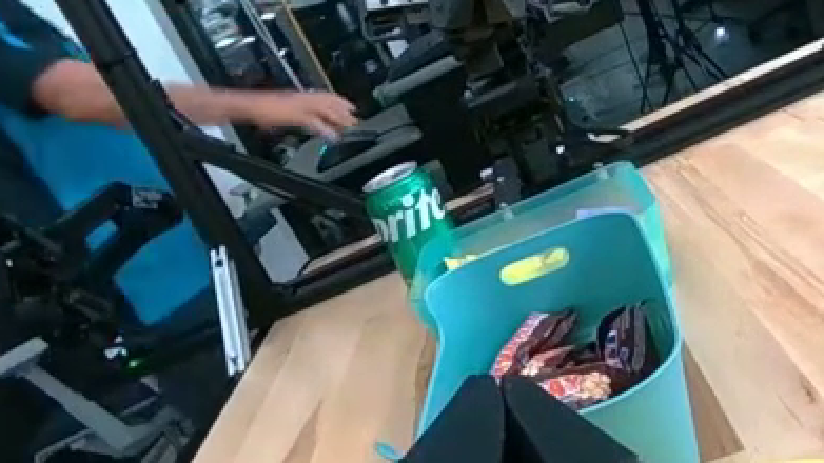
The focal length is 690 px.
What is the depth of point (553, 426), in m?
0.084
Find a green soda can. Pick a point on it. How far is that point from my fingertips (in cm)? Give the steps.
Where the fingertips would meet: pixel (507, 403), depth ≈ 10.9 cm
Green soda can: pixel (407, 209), depth ≈ 60.0 cm
Forward = object depth - fingertip depth = 60.0 - 10.9 = 49.1 cm
Right of the fingertips ≈ -4.0 cm
Down from the fingertips ≈ -8.7 cm
Straight-line distance = √(forward² + right² + down²) = √(49.1² + (-4.0)² + (-8.7)²) = 50.0 cm
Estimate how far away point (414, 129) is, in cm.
120.3
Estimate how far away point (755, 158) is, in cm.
61.2
